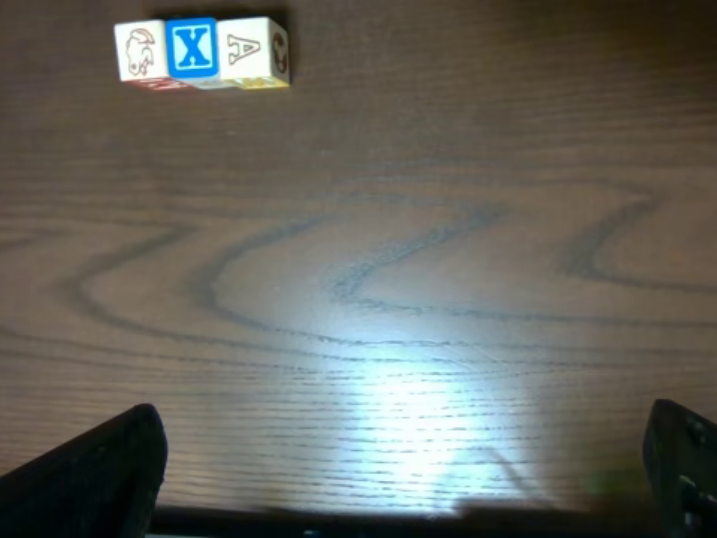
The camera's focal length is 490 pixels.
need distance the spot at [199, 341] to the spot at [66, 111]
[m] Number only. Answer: 0.171
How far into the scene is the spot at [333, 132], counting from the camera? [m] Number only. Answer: 0.288
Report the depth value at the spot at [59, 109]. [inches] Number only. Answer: 12.8
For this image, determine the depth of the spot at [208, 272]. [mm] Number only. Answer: 321
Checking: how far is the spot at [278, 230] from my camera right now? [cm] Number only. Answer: 30.6
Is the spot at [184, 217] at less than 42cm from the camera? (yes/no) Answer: Yes.
